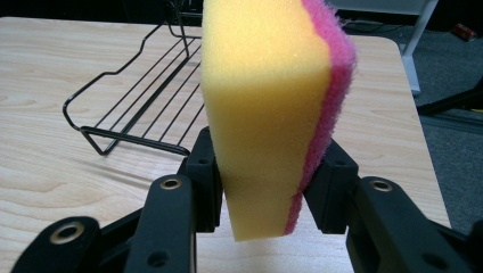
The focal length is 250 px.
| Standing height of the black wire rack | 0.046 metres |
